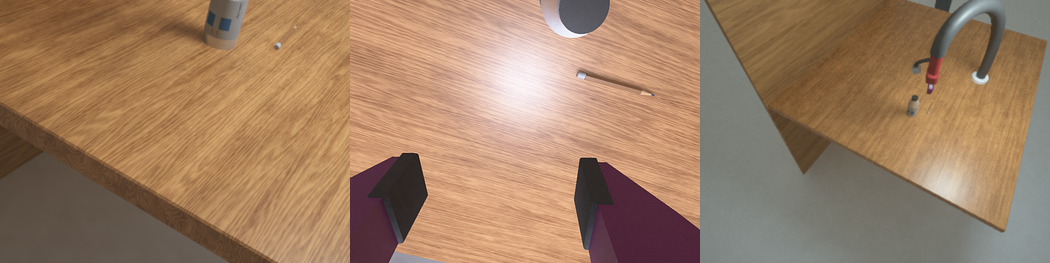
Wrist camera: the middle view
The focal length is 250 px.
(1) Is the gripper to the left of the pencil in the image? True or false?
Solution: true
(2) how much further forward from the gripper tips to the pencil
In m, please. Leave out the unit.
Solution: 0.216
